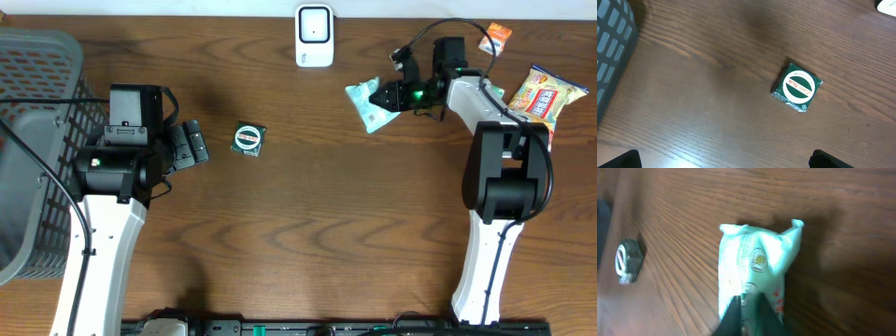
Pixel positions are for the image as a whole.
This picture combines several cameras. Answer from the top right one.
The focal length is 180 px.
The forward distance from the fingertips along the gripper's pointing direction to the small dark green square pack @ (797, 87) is 20.5cm.
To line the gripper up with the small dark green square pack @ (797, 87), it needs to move 12.7cm to the right.
